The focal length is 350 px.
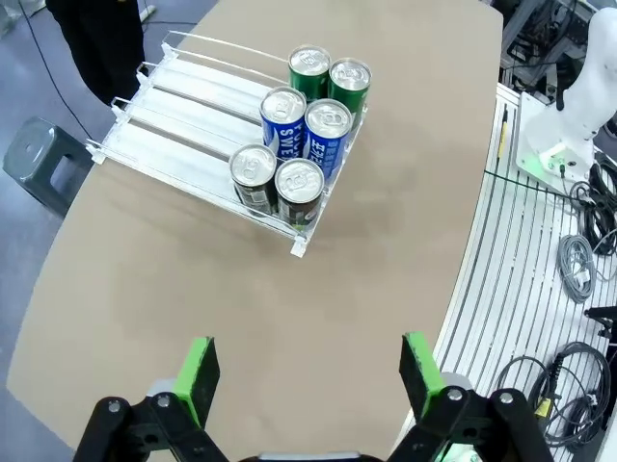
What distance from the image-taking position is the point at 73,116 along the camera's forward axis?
1.51 meters

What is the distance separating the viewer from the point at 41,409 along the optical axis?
0.38 meters

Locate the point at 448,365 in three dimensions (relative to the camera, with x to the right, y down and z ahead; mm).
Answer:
(252, 240, 569)

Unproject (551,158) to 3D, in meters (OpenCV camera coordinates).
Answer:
(0.567, -0.177, 0.665)

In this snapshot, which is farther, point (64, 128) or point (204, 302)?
point (64, 128)

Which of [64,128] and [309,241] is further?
[64,128]

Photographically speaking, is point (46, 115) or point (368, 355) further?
point (46, 115)

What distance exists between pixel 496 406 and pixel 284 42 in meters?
0.64

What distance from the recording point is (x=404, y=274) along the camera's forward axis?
476mm

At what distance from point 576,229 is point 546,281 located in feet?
0.59

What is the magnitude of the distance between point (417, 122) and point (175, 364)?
52.5cm

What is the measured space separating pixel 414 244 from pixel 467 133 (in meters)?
0.23

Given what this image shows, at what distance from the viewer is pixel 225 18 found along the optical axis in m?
0.58

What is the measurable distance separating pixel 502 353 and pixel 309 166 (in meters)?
0.53

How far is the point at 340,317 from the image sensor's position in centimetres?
45.6

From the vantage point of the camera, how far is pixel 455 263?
483mm

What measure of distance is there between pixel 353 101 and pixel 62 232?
484 mm

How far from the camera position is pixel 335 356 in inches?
17.42

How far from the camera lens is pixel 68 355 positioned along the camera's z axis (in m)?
0.41

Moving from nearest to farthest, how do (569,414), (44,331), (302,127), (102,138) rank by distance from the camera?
(302,127) → (44,331) → (569,414) → (102,138)

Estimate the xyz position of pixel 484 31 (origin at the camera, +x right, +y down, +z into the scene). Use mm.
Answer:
(396, -461, 626)

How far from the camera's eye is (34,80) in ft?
5.17

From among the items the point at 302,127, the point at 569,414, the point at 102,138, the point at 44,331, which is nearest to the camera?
the point at 302,127
